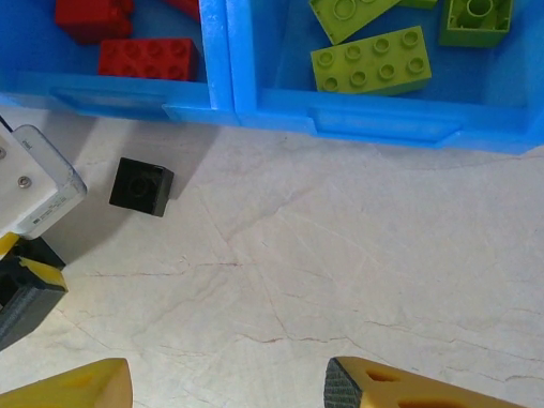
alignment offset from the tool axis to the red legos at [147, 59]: 5 centimeters left, then 5 centimeters up
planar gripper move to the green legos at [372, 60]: 9 centimeters right, then 5 centimeters up
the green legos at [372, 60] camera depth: 25 centimeters
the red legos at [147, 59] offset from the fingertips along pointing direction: 22 centimeters
